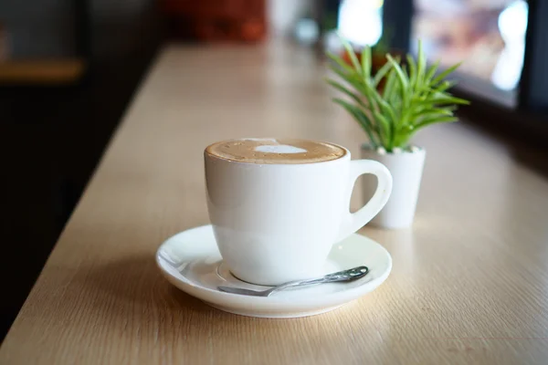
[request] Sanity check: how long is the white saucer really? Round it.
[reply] I'd say 15 cm.
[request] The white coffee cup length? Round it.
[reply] It comes to about 11 cm.
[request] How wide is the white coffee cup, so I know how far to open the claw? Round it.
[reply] About 7 cm across.
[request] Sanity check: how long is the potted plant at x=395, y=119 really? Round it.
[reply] Looks like 14 cm.
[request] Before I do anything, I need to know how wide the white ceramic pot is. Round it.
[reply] I'd put it at 6 cm.
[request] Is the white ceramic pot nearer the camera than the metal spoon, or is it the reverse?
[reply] Looks like the metal spoon.
